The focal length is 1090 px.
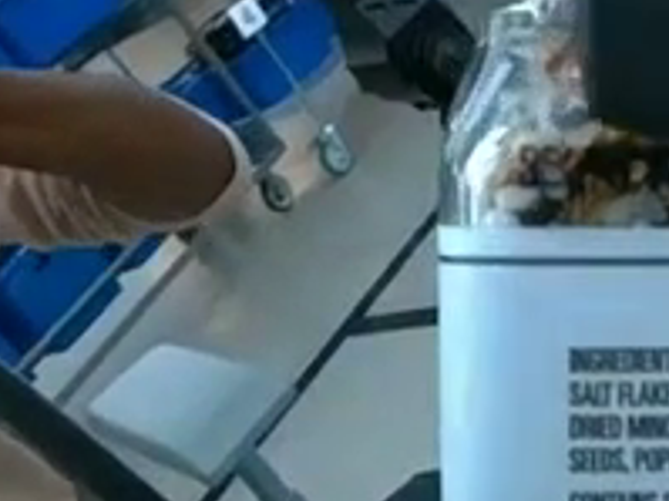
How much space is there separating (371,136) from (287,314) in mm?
1112

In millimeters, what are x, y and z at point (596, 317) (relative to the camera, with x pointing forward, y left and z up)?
(73, -18, -5)

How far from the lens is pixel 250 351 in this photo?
313.1cm

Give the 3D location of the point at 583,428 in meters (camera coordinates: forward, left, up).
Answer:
(0.074, -0.017, -0.012)

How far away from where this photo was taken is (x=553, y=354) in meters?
0.074

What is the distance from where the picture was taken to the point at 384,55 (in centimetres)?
74.5

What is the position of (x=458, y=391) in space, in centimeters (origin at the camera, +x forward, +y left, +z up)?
(7.8, -0.9, -1.0)

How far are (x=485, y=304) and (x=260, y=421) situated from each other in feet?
2.516

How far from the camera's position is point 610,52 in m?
0.068

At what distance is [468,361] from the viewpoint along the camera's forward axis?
3.04 inches

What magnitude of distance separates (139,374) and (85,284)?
283.9 cm

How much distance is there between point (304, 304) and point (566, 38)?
3.085 meters

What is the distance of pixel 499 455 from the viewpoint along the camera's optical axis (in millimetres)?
76

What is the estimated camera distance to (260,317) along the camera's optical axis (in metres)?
3.292

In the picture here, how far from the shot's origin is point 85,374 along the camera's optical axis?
3644 mm

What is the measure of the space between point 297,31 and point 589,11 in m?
4.124

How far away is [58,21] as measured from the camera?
12.034 feet
